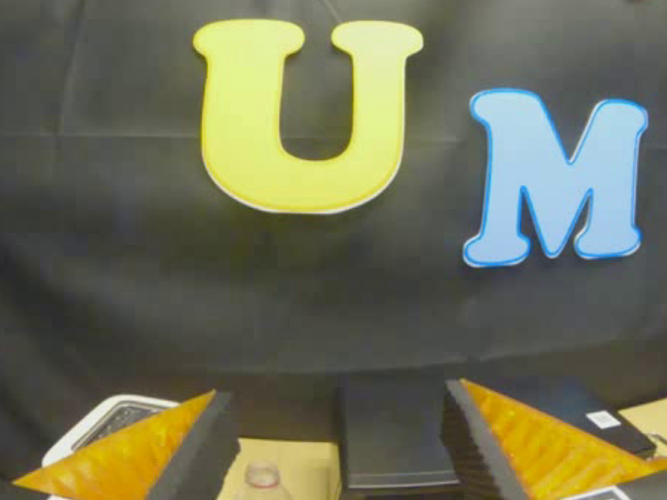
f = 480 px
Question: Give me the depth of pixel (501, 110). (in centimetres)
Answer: 69.9 cm

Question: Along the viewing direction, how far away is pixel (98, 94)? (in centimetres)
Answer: 65.3 cm

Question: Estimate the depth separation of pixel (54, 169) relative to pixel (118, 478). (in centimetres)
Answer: 57.2 cm

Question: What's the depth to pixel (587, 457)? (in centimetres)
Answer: 9.1 cm

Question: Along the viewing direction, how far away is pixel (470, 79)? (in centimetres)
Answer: 69.1 cm

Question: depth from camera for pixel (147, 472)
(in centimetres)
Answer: 9.6 cm

